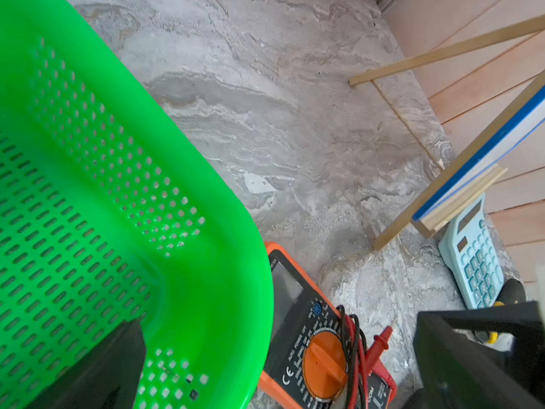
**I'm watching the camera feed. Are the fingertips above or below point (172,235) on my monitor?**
below

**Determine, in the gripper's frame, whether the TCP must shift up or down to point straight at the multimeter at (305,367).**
down

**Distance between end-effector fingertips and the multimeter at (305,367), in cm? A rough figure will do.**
roughly 15 cm

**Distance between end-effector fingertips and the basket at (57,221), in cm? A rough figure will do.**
roughly 18 cm

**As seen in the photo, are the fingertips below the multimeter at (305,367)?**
no

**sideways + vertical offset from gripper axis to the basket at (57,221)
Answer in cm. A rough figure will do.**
15 cm left, 3 cm down

